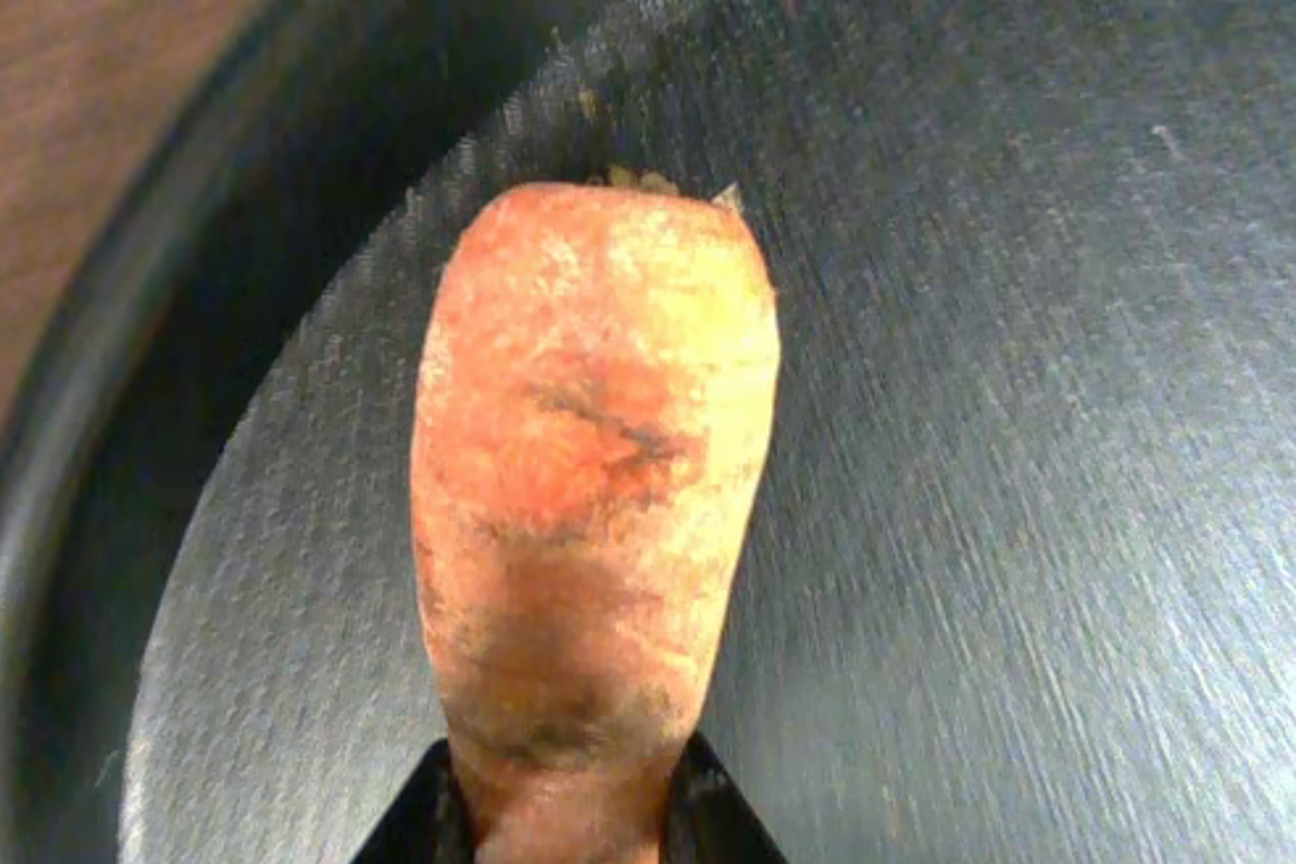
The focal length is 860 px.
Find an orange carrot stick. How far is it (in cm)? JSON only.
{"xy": [588, 501], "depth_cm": 7.0}
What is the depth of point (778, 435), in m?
0.100
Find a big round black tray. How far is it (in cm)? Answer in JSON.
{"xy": [1049, 530], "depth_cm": 9.7}
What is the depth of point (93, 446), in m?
0.104
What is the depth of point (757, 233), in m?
0.094
